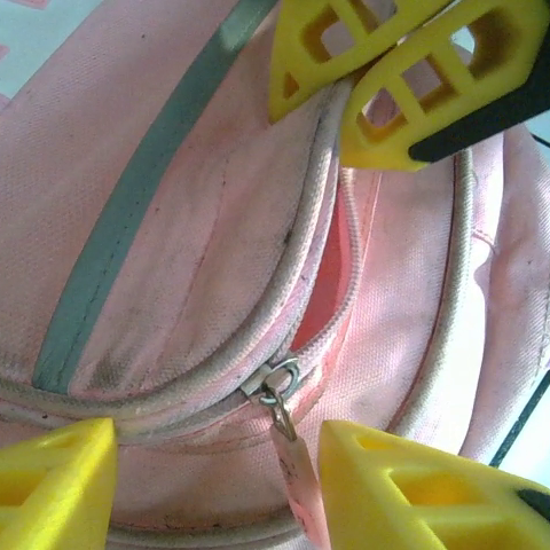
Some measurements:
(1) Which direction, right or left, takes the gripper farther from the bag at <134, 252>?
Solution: right
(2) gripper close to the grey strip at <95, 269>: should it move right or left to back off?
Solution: right
